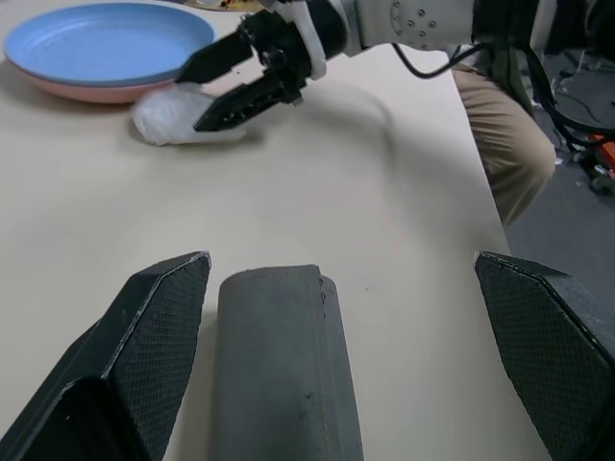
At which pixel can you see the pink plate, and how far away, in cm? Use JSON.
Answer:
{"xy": [87, 93], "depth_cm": 32.4}

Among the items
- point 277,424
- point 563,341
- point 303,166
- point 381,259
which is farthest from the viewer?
point 303,166

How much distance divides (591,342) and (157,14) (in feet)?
1.696

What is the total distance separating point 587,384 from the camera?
0.061m

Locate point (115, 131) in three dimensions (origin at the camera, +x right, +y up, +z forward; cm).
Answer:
(-16.1, 8.6, 32.2)

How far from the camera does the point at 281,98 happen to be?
0.299 m

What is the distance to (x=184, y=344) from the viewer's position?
0.082 m

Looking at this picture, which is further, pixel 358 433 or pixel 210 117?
pixel 210 117

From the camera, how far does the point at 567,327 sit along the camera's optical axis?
65 millimetres

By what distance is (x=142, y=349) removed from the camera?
0.065m

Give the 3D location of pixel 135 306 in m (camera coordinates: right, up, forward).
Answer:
(-0.031, -0.013, 0.068)

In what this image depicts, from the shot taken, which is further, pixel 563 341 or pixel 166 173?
pixel 166 173

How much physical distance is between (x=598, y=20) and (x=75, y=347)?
320 millimetres

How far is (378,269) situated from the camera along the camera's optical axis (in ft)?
0.796

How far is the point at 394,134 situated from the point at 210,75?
0.174 m

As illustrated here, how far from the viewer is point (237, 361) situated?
6.34 inches

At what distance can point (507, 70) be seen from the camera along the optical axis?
0.933 meters
